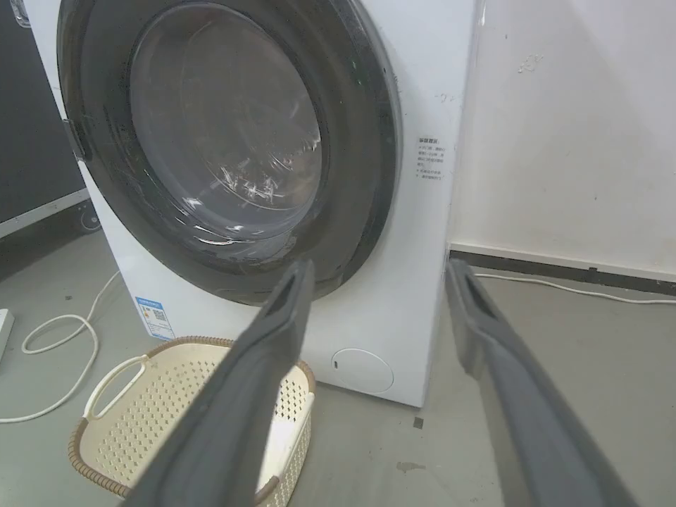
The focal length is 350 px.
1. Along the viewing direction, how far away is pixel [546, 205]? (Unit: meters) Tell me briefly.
The estimated depth of pixel [546, 205] from the camera is 0.850 m.
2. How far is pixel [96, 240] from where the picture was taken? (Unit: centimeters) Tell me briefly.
From the viewpoint of this photo, pixel [96, 240] is 129.5 cm away.
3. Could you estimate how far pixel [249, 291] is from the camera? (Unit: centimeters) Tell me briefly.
The estimated depth of pixel [249, 291] from the camera is 53.3 cm.
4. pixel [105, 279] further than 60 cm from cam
yes
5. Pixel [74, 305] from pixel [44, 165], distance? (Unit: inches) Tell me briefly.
Going straight from pixel [74, 305] to pixel [44, 165] covers 18.8 in.
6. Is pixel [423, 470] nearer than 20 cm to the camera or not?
no
